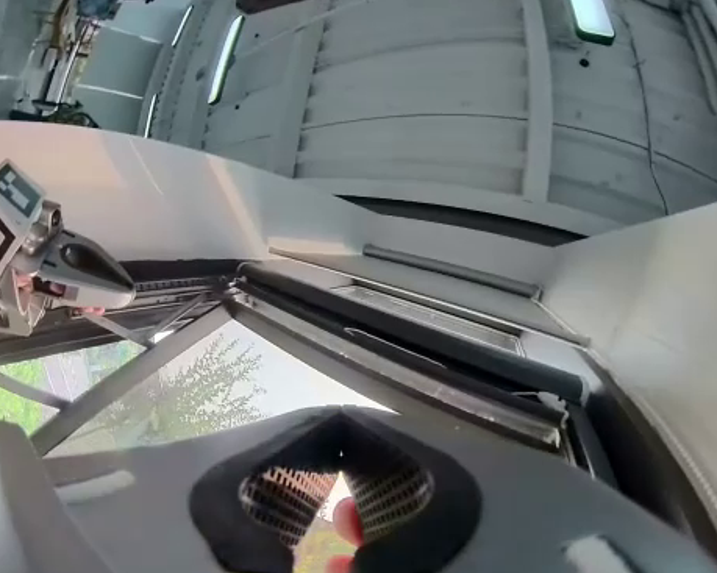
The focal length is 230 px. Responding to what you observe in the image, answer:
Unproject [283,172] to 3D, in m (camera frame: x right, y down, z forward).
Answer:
(-0.593, -0.926, 1.757)

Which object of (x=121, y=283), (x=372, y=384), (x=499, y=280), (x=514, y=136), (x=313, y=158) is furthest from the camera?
(x=313, y=158)

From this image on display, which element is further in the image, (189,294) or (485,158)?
(485,158)

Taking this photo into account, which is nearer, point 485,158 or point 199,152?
point 199,152

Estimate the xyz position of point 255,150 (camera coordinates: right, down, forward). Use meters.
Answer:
(-0.983, -1.336, 2.011)

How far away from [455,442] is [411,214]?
1.245 meters

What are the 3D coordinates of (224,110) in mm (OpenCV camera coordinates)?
(-1608, -2197, 2269)

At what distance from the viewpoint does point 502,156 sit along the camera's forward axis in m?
1.098

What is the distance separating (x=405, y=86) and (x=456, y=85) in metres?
0.335

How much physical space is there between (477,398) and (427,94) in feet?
5.467

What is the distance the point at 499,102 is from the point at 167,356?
5.912 ft

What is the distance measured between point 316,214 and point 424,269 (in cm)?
50.5

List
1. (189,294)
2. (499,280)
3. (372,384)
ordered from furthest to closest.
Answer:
(499,280) → (189,294) → (372,384)

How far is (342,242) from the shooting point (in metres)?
0.950

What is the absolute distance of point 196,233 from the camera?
44.2cm

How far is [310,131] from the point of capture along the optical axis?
169.0 cm

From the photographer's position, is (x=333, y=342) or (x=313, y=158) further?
(x=313, y=158)

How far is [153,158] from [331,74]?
6.282 ft

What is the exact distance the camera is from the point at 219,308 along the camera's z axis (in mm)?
500

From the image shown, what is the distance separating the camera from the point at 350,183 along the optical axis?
1331 mm

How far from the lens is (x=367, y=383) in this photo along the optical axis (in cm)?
35.7

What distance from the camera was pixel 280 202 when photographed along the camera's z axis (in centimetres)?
61.8

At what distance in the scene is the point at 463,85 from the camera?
112.2 cm
